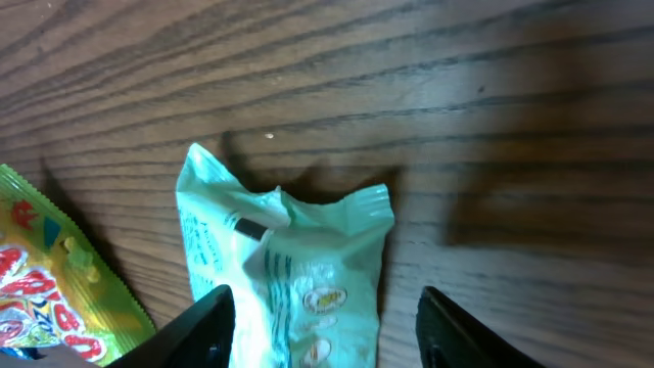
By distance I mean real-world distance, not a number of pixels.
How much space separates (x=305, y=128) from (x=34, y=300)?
0.627ft

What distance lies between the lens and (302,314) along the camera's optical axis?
0.107 metres

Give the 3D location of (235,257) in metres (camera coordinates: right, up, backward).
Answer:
(-0.028, -0.023, -0.104)

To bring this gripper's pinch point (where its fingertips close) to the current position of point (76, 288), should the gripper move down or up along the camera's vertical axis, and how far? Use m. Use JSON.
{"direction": "down", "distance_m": 0.022}

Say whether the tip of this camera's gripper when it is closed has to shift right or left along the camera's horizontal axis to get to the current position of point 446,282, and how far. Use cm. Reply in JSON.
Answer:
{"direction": "right", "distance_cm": 4.1}

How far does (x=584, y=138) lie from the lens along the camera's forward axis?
0.082 metres

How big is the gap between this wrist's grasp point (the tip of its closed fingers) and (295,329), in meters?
0.021

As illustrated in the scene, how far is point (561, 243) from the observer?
92mm

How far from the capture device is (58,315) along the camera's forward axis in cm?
18.5

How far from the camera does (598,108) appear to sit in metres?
0.079

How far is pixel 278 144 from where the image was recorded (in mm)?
121

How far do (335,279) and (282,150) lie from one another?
0.049 meters

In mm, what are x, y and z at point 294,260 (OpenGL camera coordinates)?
(-9, -23, -99)

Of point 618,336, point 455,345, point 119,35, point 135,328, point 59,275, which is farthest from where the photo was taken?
point 135,328

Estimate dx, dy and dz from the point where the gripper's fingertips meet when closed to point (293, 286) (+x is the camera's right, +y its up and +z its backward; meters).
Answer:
(-0.009, 0.003, -0.008)

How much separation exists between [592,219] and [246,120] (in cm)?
11.1

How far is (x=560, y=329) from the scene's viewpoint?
0.101 metres

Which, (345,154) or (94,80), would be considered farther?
(94,80)

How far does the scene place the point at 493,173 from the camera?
0.307ft

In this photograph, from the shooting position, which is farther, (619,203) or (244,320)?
(244,320)

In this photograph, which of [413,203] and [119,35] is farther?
[119,35]

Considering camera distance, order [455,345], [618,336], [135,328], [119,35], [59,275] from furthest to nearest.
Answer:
1. [135,328]
2. [59,275]
3. [119,35]
4. [618,336]
5. [455,345]

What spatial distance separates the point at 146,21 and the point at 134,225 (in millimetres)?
105

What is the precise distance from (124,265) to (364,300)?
15.7 centimetres

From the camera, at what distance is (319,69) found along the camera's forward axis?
105mm

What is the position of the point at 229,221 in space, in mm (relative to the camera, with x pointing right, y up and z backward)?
(-30, -12, -104)

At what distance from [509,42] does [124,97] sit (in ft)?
0.493
